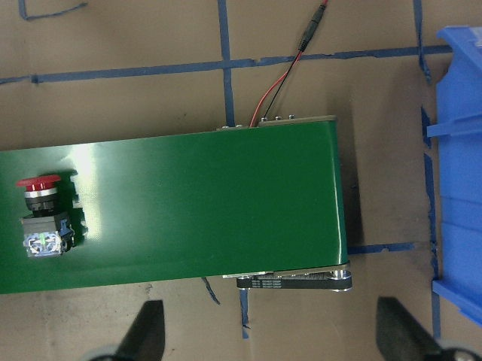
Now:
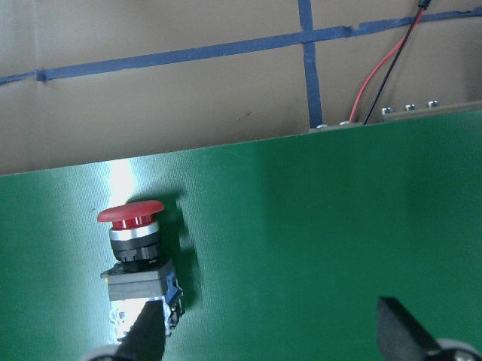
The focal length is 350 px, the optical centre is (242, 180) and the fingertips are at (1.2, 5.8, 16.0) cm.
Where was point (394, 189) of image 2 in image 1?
[262, 169]
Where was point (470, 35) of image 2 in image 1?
[331, 71]
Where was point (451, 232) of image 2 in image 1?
[294, 197]
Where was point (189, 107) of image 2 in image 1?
[143, 108]
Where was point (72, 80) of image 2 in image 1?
[57, 84]
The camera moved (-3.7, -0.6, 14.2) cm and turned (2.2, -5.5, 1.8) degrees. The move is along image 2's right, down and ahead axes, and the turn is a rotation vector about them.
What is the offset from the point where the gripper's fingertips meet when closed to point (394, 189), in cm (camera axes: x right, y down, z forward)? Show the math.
Same point in image 1: (262, 169)
Lens distortion: small
Corrected for the turn = (262, 169) rotated by (-2.2, 5.5, -1.8) degrees = (296, 181)
Disparity in x = 296 - 394 = -98 px
Pixels from centre = 296 - 242 = 54 px
Depth = (focal length * move right - pixels from centre * move ahead) / disparity = (350 * (-3.7) - 54 * 14.2) / (-98) = (-1295 - 766.8) / (-98) = -2061.8 / (-98) = 21.0 cm
Right of the camera = (x - centre x) * depth / focal length = (394 - 242) * 21.0 / 350 = 9.1 cm
Down from the camera = (y - centre y) * depth / focal length = (189 - 180) * 21.0 / 350 = 0.5 cm
From the fingertips = (right, down, depth) - fingertips = (9.1, 0.5, 21.0) - (1.2, 5.8, 16.0) = (7.9, -5.3, 5.0) cm
Between the fingers? no
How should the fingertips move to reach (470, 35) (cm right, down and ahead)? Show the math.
Same point in image 1: (331, 71)
Lens distortion: small
Corrected for the turn = (331, 71) rotated by (-2.2, 5.5, -1.8) degrees = (363, 79)
Disparity in x = 363 - 470 = -107 px
Pixels from centre = 363 - 242 = 121 px
Depth = (focal length * move right - pixels from centre * move ahead) / disparity = (350 * (-3.7) - 121 * 14.2) / (-107) = (-1295 - 1718.2) / (-107) = -3013.2 / (-107) = 28.2 cm
Right of the camera ~ 18.5 cm
Down from the camera ~ -11.8 cm
From the fingertips = (right, down, depth) - fingertips = (18.5, -11.8, 28.2) - (1.2, 5.8, 16.0) = (17.3, -17.6, 12.2) cm
Between the fingers? no
